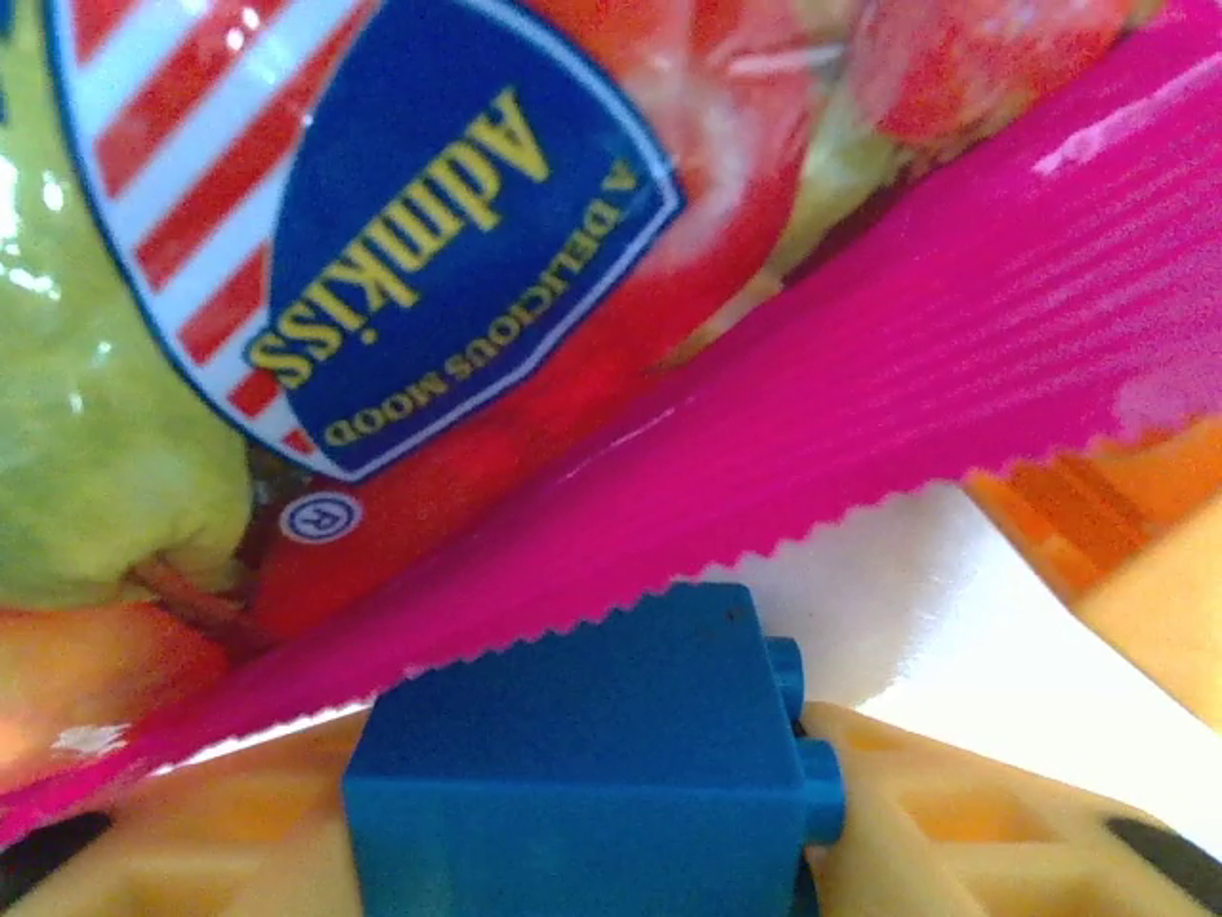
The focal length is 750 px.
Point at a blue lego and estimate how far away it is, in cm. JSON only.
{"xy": [592, 755], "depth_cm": 6.3}
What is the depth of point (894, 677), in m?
0.093
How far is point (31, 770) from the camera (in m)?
0.062
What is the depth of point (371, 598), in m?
0.061
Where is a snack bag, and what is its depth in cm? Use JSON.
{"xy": [382, 287], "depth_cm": 4.2}
